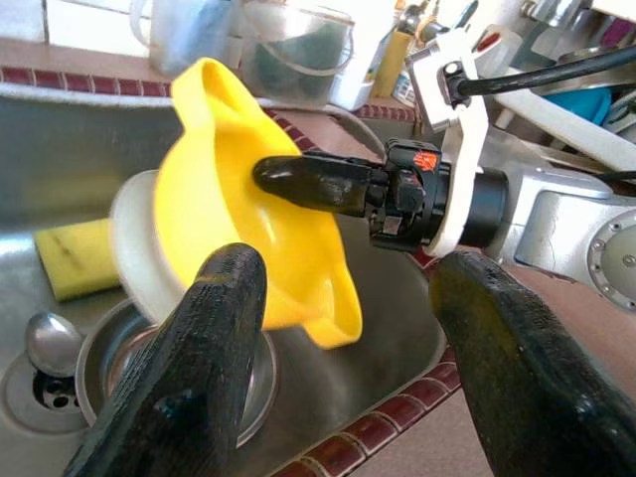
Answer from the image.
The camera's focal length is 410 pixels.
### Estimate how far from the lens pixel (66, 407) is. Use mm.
276 mm

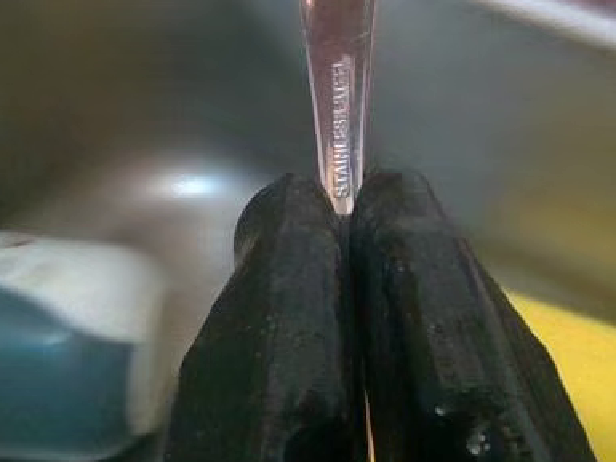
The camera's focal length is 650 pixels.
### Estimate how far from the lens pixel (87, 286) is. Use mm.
216 mm

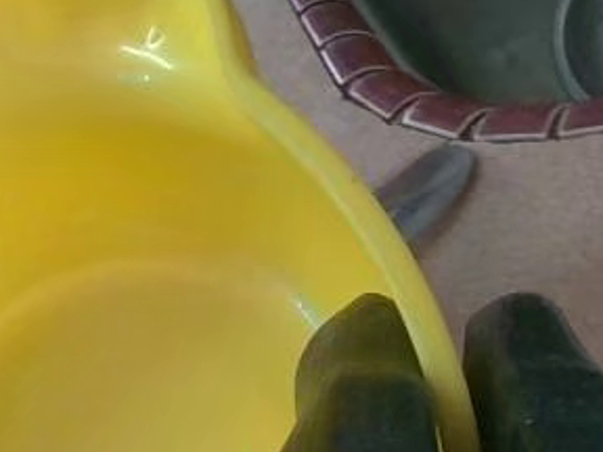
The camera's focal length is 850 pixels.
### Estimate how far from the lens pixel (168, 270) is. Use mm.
144 mm

